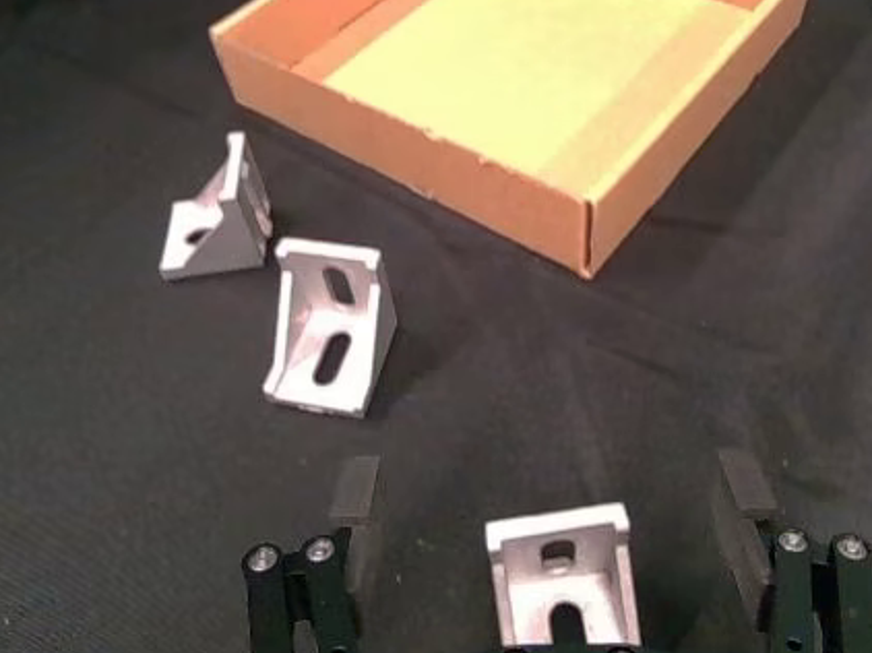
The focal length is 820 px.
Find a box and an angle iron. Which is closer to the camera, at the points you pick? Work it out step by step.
Box: at (447, 172), depth ≈ 31.4 cm
Angle iron: at (561, 575), depth ≈ 21.1 cm
Comparison: 21.1 < 31.4
Closer to the camera: angle iron
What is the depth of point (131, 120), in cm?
38.5
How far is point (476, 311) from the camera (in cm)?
29.8
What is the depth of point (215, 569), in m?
0.24
